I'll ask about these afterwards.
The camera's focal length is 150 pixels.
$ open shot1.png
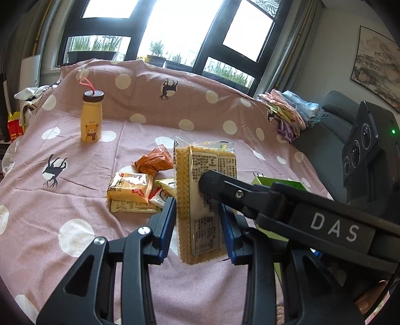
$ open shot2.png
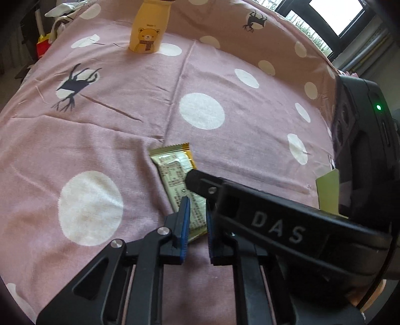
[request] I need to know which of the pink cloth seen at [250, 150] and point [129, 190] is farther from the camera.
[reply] The pink cloth seen at [250, 150] is further away.
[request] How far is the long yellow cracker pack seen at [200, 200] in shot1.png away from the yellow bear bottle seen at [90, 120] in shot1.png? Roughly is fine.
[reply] 387 millimeters or so.
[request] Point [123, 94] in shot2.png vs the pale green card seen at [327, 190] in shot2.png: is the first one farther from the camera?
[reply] no
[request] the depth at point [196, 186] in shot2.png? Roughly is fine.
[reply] Somewhere near 115 millimeters.
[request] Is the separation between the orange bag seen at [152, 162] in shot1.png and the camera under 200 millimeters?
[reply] no
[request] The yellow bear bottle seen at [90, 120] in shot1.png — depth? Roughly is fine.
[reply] Somewhere near 321 millimeters.
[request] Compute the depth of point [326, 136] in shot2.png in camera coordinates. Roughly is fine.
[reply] Close to 378 millimeters.
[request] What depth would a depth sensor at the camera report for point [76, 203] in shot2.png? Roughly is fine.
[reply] Close to 102 millimeters.
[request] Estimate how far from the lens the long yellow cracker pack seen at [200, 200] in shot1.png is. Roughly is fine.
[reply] Depth: 113 millimeters.
